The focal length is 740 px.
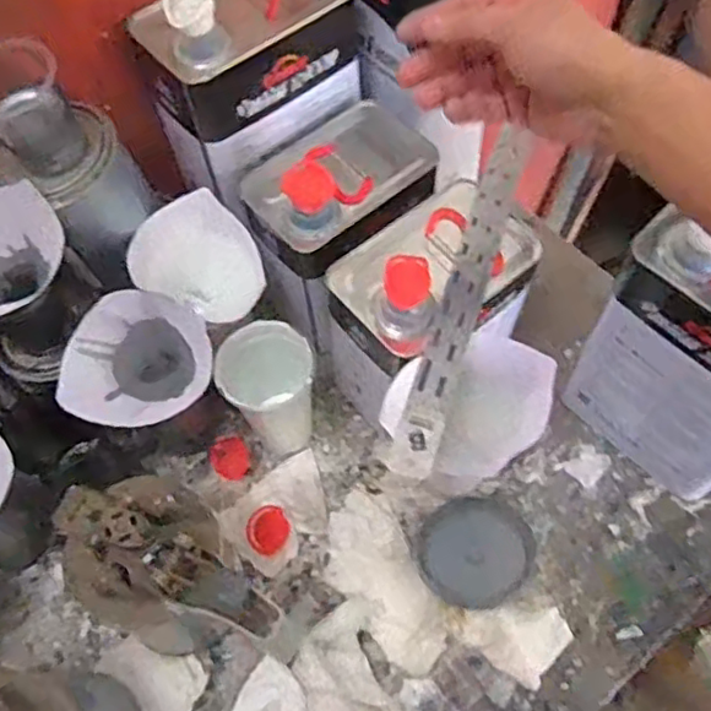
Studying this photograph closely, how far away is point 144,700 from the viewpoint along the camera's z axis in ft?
2.05

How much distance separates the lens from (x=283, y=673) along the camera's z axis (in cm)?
61.2

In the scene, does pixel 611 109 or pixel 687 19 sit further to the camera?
pixel 687 19

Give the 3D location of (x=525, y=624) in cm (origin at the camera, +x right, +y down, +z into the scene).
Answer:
(14.9, 23.6, 64.7)

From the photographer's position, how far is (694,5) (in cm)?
87.8

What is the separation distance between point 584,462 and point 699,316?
23.9 centimetres

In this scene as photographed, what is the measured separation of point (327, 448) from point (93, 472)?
0.731ft

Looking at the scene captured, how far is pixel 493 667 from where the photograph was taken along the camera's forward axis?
62.9 centimetres

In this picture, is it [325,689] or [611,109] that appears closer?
[611,109]

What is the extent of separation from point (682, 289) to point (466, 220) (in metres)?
0.19

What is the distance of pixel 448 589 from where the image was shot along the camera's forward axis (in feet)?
2.15

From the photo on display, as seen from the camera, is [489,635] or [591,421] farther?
[591,421]

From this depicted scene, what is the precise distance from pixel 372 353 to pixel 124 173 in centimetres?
26.8

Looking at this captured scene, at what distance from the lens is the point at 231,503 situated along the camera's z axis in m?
0.72

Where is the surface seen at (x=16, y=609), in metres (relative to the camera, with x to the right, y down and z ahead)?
(-0.316, 0.237, 0.686)

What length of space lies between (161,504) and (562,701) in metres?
0.38

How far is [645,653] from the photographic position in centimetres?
64.6

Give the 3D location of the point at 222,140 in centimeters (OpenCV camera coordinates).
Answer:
(-11.9, -19.2, 65.8)

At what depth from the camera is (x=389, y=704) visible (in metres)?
0.60

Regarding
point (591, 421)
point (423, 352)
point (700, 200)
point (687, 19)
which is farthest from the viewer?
point (687, 19)

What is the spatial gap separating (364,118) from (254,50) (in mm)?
135

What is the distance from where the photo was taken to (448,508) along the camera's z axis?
0.69 metres

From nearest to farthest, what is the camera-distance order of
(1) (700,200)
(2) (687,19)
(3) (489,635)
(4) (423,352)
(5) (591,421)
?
(1) (700,200) → (4) (423,352) → (3) (489,635) → (5) (591,421) → (2) (687,19)
